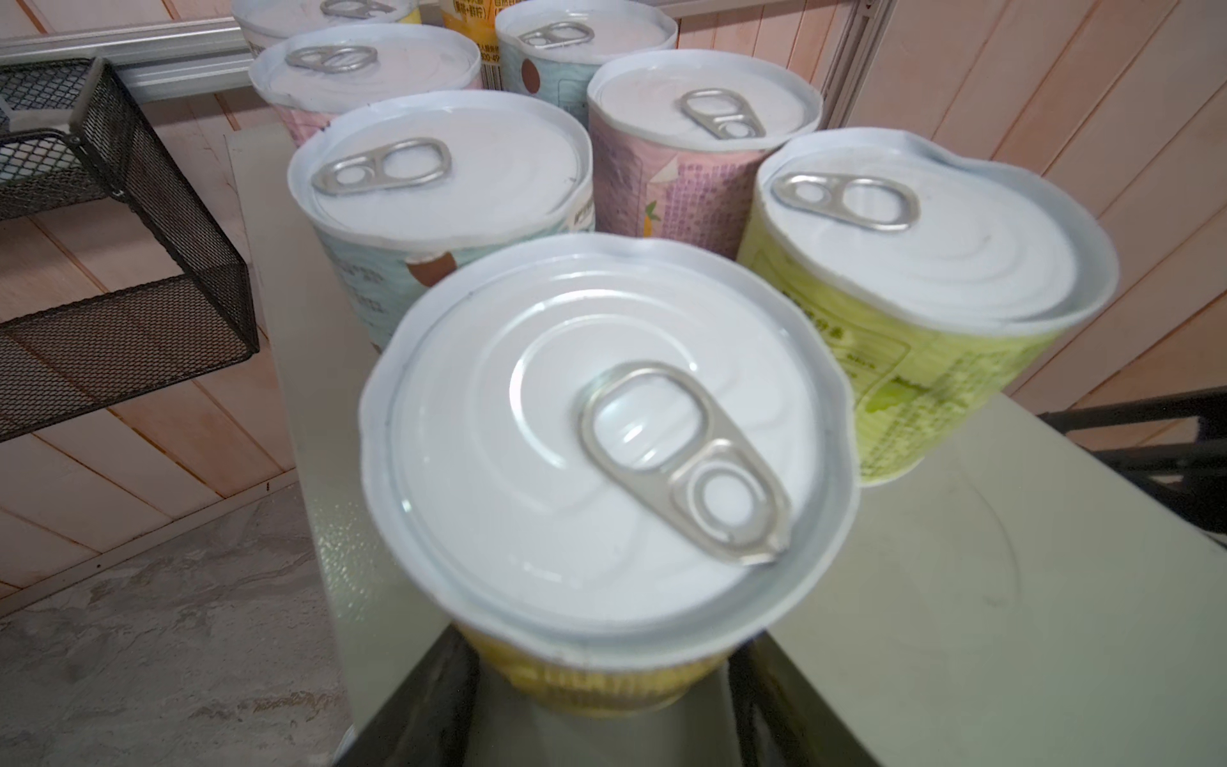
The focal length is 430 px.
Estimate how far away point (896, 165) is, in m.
0.118
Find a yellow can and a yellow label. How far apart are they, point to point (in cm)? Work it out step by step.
Yellow can: pixel (939, 259), depth ≈ 9.4 cm
Yellow label: pixel (926, 376), depth ≈ 9.3 cm
Gap in the image plane ≈ 2.4 cm
Depth gap = 9.4 - 9.3 = 0.1 cm
Straight-line distance = sqrt(gap in the image plane^2 + depth gap^2) = sqrt(2.4^2 + 0.1^2) = 2.4 cm
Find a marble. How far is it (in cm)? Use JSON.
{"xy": [172, 661], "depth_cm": 39.9}
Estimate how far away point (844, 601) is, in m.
0.110
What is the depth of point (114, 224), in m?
0.325
